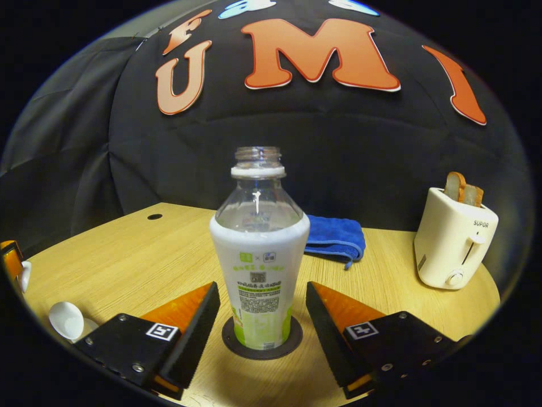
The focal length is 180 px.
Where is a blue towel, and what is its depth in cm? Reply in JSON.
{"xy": [335, 233], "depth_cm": 31.2}
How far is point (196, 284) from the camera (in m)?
0.233
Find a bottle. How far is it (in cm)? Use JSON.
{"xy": [260, 221], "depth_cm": 8.1}
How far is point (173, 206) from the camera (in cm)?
56.4
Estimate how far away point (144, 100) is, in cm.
45.0
